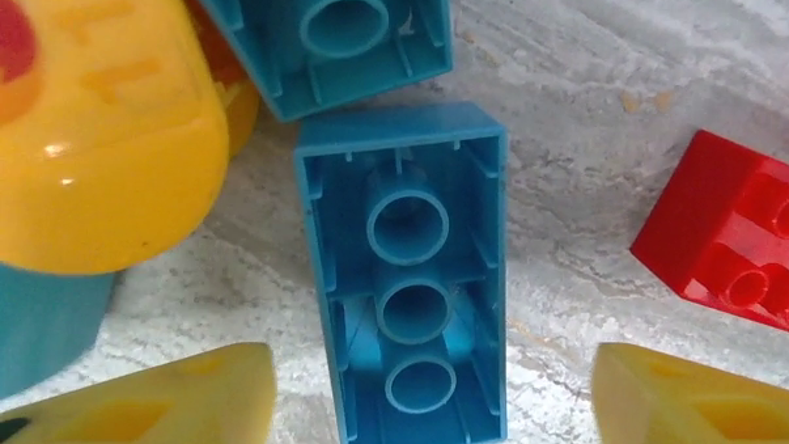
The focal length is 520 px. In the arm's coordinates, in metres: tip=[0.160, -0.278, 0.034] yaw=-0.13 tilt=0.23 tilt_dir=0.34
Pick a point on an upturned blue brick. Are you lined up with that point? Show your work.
Upturned blue brick: at (398, 280)
Going straight down, the gripper lands at: (432, 371)
Error right in the image ≈ -0.006 m
Error up in the image ≈ 0.020 m
Image right, in the arm's axes = (cos(yaw), sin(yaw)) = (cos(-0.13), sin(-0.13)) = (0.992, -0.130)
Image up, in the arm's axes = (-sin(yaw), cos(yaw)) = (0.130, 0.992)
Move = error right × image right + error up × image up = -0.006 × (0.992, -0.130) + 0.020 × (0.130, 0.992) = (-0.003, 0.021) m
New position = tip + move = (0.160, -0.278) + (-0.003, 0.021) = (0.157, -0.257) m
Length of the move = √((-0.003)² + 0.021²) = 0.021 m
Lined up (within 0.02 m)? 0.021 ≥ 0.02, so no
